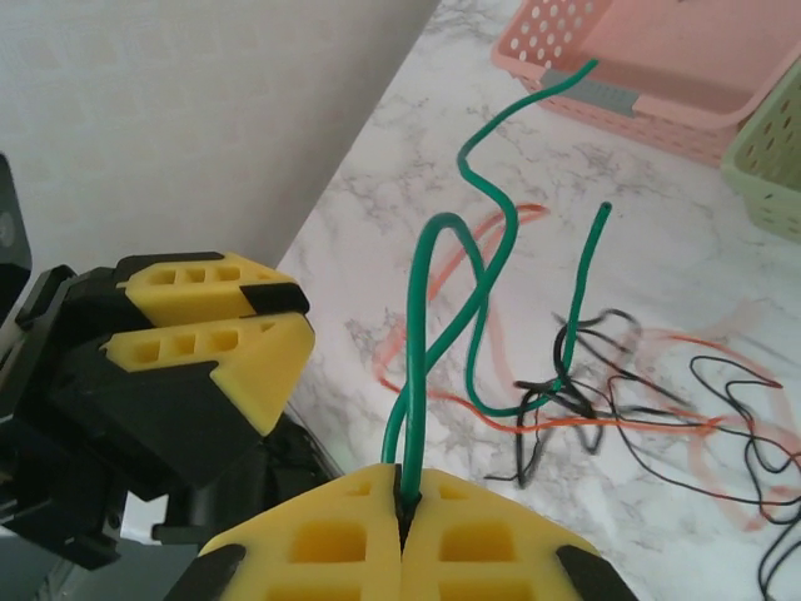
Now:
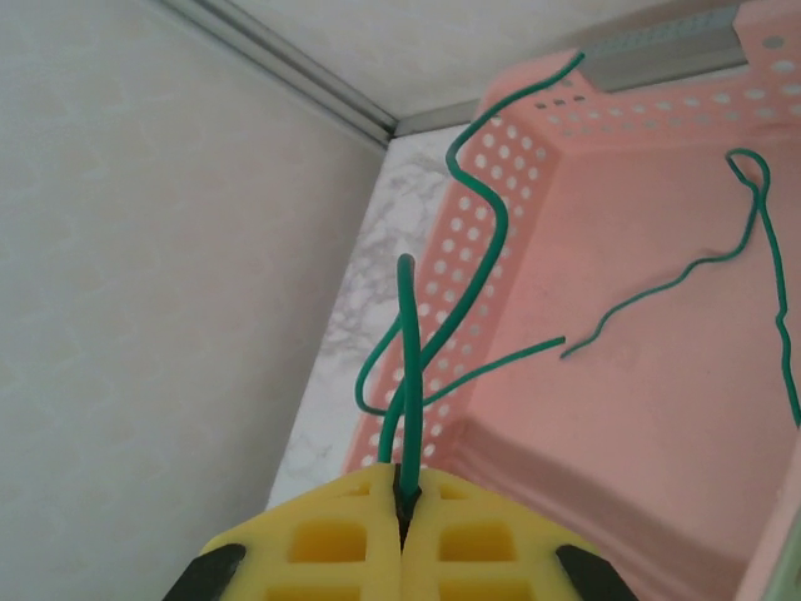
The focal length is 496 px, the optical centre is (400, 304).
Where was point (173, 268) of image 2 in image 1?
out of view
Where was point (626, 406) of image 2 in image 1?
[726, 23]
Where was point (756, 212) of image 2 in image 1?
out of view
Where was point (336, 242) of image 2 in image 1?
out of view
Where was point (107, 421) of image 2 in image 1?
[240, 23]
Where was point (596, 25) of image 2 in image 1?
out of view
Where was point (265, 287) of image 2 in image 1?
out of view
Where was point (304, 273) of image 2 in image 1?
out of view
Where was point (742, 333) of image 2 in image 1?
out of view
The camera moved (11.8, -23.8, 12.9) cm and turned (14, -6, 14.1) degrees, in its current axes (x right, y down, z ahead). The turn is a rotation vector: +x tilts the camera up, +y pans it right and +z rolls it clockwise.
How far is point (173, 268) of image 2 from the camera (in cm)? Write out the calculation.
In image 1: out of view, so can't triangulate
Depth ~ 49.7 cm
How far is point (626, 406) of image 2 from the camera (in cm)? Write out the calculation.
In image 1: (726, 23)
Lens distortion: small
With the camera's turn undone = (726, 23) rotated by (-14, 6, -14.1) degrees = (698, 83)
Parallax in y = 83 - 406 = -323 px
Pixels from centre = 83 - 304 = -221 px
Depth = (focal length * move down - pixels from centre * move ahead) / parallax = (496 * (-23.8) - (-221) * 12.9) / (-323) = (-11804.8 - (-2850.9)) / (-323) = -8953.9 / (-323) = 27.7 cm
